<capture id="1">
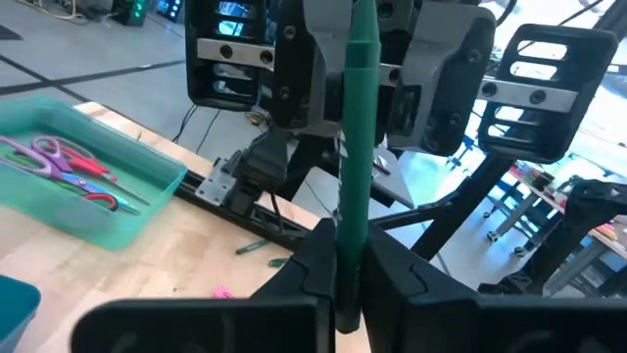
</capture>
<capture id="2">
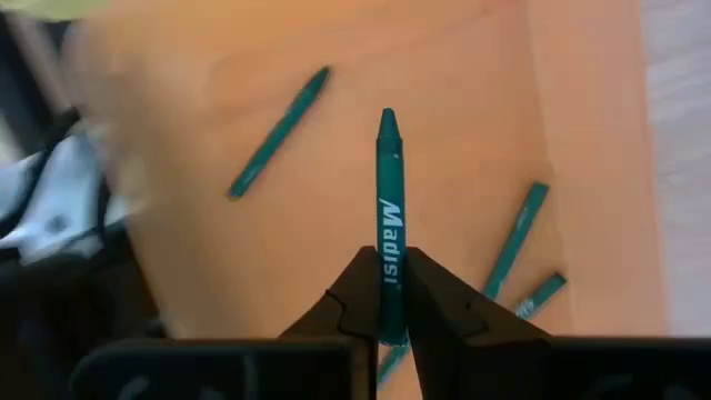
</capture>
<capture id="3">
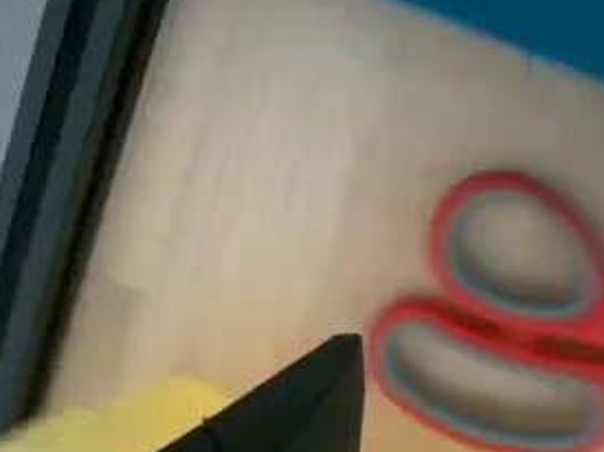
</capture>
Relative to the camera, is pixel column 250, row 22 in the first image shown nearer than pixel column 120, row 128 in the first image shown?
Yes.
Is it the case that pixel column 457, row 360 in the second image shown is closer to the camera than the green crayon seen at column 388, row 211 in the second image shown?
Yes.
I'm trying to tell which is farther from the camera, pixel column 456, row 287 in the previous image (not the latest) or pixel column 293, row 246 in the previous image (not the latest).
Pixel column 293, row 246 in the previous image (not the latest).
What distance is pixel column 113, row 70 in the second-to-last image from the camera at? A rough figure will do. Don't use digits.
Twenty centimetres.
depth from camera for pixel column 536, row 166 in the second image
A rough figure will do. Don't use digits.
Seventeen centimetres.
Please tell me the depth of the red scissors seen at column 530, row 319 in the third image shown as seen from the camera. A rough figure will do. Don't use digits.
Eighteen centimetres.
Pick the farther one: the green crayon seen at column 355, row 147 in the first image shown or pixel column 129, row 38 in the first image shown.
Pixel column 129, row 38 in the first image shown.
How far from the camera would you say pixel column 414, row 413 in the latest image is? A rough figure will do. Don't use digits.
Nineteen centimetres.
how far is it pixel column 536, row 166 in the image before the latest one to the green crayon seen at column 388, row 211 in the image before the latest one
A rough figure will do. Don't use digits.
Eleven centimetres.
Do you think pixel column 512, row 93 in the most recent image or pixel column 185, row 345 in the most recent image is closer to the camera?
Pixel column 512, row 93 in the most recent image.
